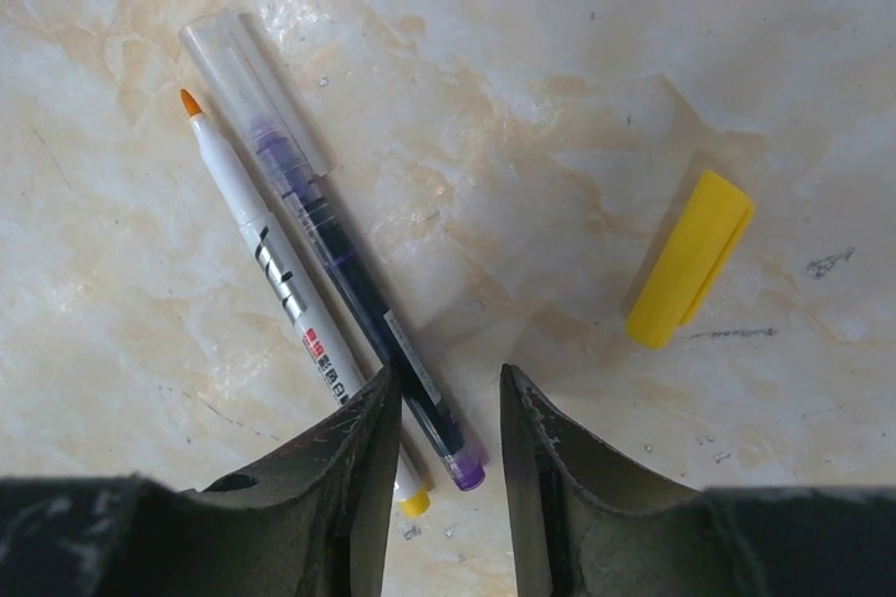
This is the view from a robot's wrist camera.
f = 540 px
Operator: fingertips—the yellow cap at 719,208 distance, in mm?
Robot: ~79 mm
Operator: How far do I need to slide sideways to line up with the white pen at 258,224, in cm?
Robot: 5.1 cm left
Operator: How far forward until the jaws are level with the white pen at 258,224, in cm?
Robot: ~2.6 cm
